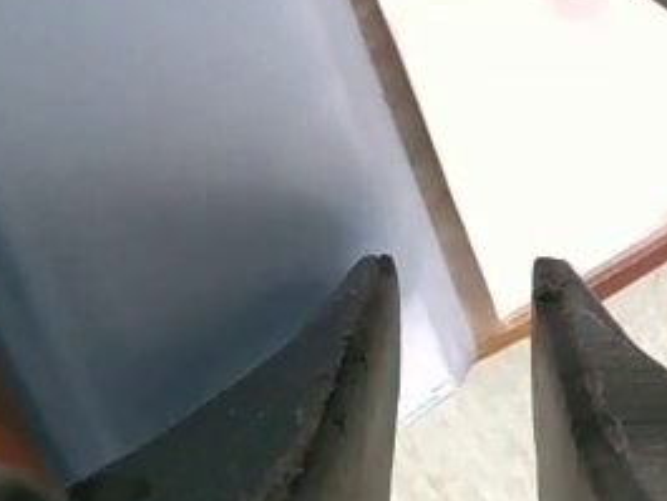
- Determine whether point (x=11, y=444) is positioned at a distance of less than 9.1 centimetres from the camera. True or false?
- False.
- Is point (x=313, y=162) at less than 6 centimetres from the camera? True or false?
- False.
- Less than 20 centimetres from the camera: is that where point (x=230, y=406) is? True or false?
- True.
